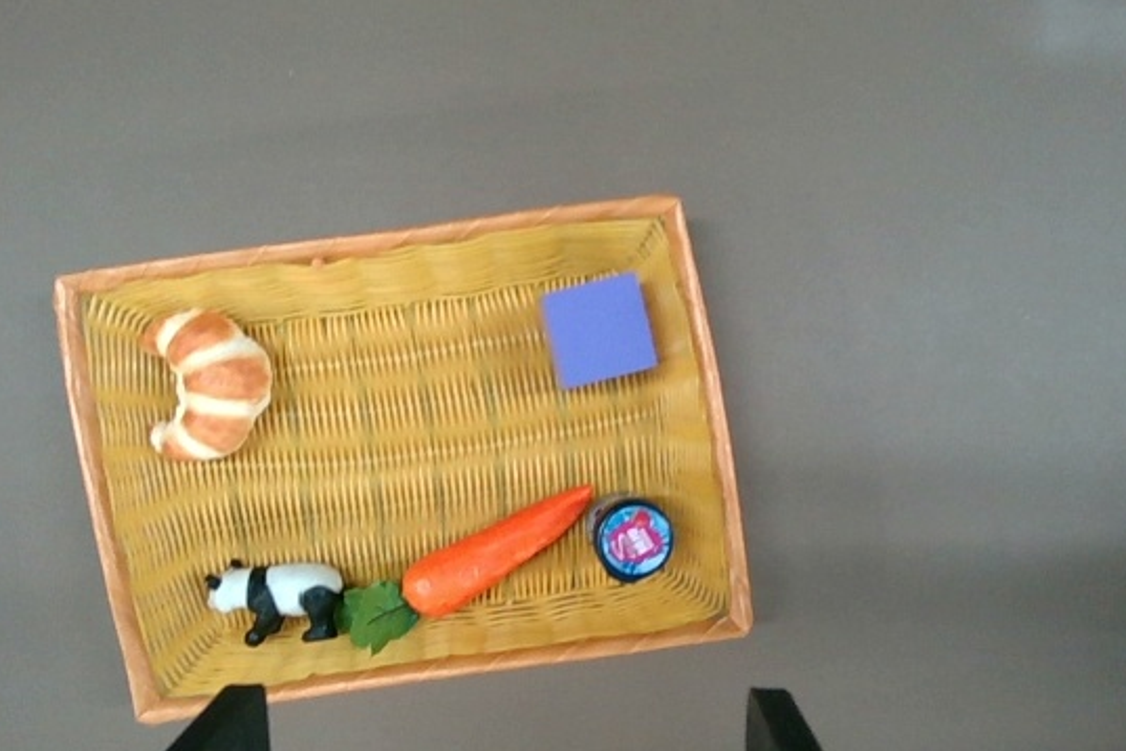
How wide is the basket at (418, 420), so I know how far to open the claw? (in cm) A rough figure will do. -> 28 cm.
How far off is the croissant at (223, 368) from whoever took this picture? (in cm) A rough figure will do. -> 51 cm.
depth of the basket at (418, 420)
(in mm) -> 565 mm.
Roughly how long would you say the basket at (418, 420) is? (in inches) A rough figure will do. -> 16 in.
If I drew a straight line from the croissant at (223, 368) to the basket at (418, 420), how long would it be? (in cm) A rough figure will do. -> 13 cm.
